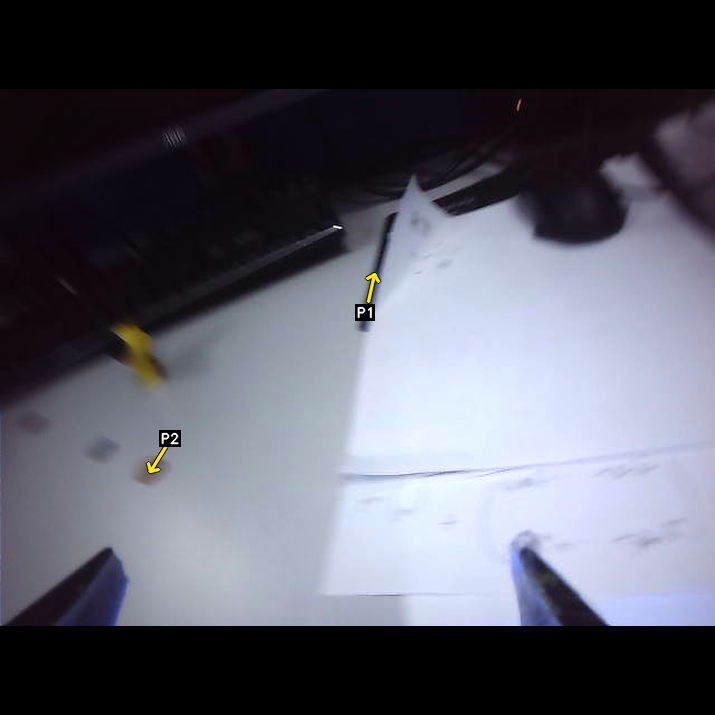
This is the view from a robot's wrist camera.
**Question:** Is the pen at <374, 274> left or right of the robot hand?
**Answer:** Right

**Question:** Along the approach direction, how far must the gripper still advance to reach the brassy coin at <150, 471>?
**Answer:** 18.4 cm

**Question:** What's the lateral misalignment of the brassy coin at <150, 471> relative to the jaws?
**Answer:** 13.7 cm left

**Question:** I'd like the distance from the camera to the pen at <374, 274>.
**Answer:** 44.5 cm

